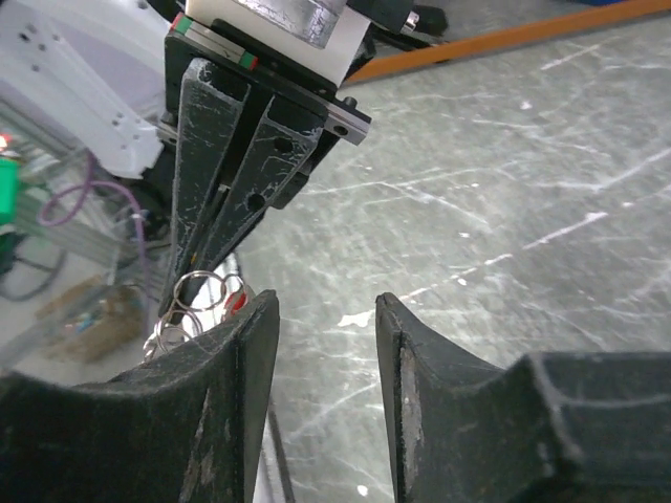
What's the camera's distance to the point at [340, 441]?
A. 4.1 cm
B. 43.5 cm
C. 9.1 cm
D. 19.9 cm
B

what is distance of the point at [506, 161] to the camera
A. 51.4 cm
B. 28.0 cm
A

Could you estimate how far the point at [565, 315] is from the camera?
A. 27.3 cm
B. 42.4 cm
B

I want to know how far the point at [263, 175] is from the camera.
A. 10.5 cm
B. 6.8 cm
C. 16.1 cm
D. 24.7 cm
C

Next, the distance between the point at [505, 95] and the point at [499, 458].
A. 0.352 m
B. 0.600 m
B

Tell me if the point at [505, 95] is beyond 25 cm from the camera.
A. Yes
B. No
A

